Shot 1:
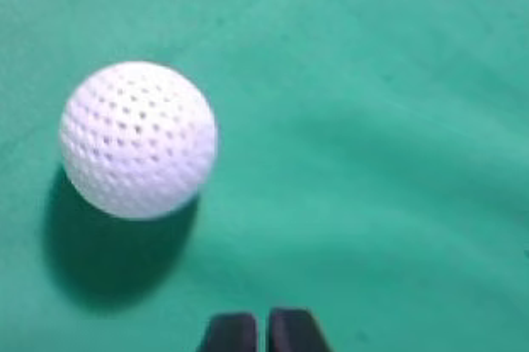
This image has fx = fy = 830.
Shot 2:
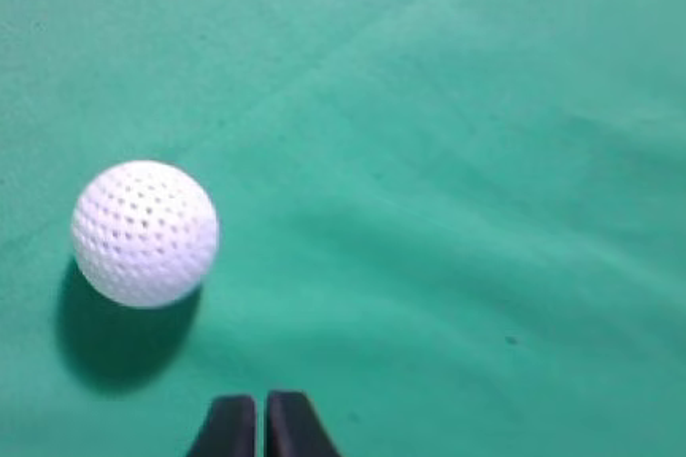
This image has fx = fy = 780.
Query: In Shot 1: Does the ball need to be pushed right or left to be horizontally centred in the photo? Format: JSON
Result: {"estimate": "right"}
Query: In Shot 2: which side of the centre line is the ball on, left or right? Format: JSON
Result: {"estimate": "left"}
